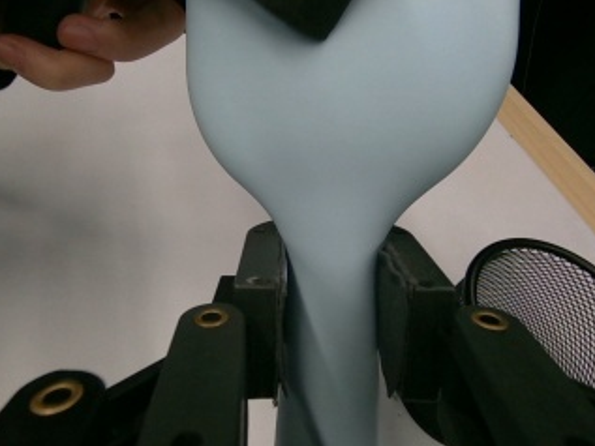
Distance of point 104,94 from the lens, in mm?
357 mm
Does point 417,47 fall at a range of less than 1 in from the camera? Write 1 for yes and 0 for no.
0
